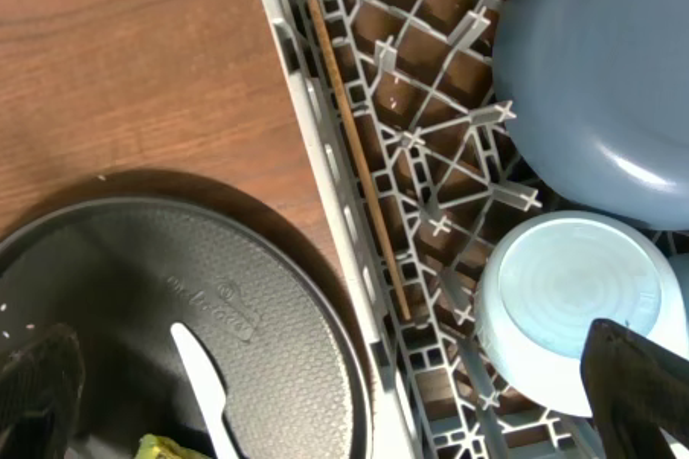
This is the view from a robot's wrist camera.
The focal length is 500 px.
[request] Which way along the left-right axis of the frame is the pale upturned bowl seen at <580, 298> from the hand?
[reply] right
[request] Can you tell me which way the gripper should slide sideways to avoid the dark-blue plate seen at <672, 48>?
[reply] left
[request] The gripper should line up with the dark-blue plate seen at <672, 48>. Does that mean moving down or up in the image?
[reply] up
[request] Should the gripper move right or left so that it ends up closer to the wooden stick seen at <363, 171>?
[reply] right
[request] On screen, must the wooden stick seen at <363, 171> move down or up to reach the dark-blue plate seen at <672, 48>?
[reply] up
